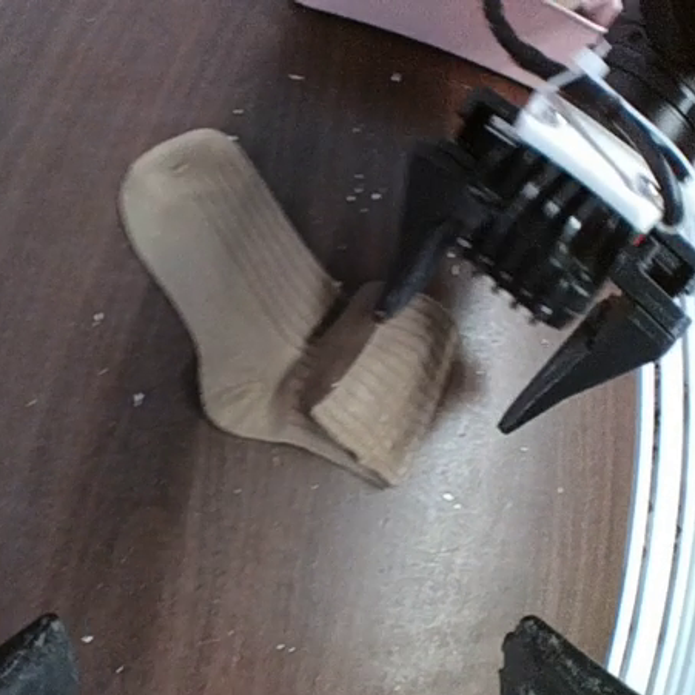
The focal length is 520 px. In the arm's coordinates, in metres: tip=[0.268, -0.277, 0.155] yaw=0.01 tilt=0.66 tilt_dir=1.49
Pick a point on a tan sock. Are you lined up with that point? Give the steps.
Tan sock: pixel (350, 393)
Spot straight below the gripper: (267, 568)
Gap right in the image ≈ 0.035 m
Gap up in the image ≈ 0.079 m
Image right, in the arm's axes = (cos(yaw), sin(yaw)) = (cos(0.01), sin(0.01)) = (1.000, 0.010)
Image up, in the arm's axes = (-sin(yaw), cos(yaw)) = (-0.010, 1.000)
Move = gap right × image right + gap up × image up = 0.035 × (1.000, 0.010) + 0.079 × (-0.010, 1.000) = (0.034, 0.079) m
Target = tip + move = (0.268, -0.277) + (0.034, 0.079) = (0.302, -0.198) m
Length of the move = √(0.034² + 0.079²) = 0.086 m
Lined up (within 0.02 m)? 0.086 ≥ 0.02, so no
